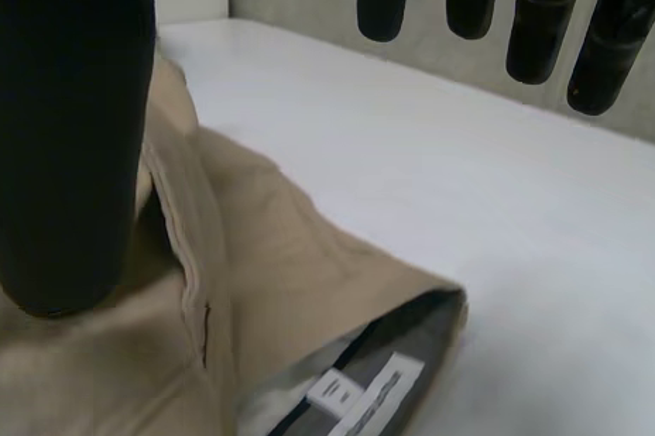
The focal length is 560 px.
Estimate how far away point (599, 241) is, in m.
0.391
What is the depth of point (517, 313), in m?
0.314
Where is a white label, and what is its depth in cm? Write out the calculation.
Pixel: (356, 431)
Edges: (356, 402), (384, 425)
Span in the image = sqrt((384 - 356)^2 + (425 - 402)^2) = 36 px
Actual span ≈ 1.6 cm
Depth = focal length * actual span / span in the image = 560 * 1.6 / 36 = 24.9 cm
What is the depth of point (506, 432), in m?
0.243
